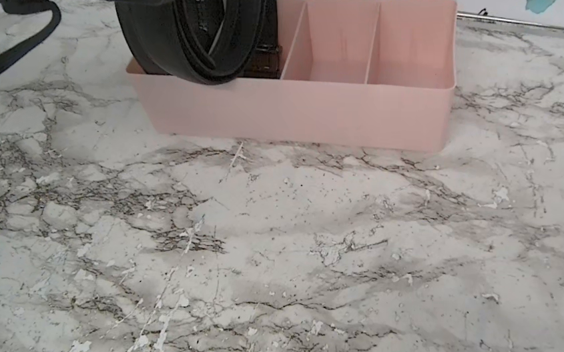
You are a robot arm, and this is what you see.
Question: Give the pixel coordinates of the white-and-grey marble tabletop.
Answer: column 229, row 317

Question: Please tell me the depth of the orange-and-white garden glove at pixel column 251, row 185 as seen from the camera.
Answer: Orange-and-white garden glove not visible

